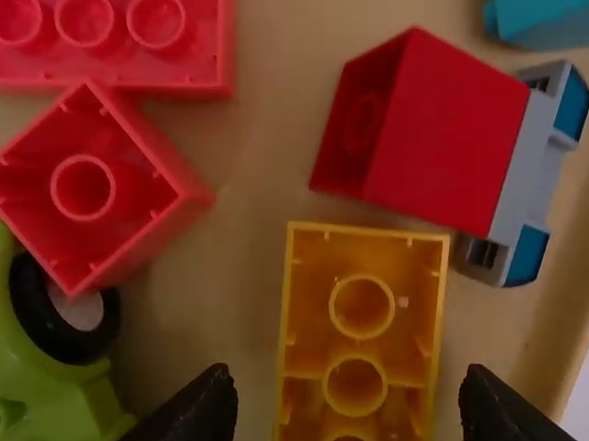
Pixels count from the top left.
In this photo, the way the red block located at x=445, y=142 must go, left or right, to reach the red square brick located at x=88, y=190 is left.
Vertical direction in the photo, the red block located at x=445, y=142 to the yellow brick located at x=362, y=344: down.
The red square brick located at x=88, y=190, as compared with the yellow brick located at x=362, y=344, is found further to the left in the image.
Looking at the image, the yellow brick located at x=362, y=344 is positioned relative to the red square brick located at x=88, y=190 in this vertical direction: down.
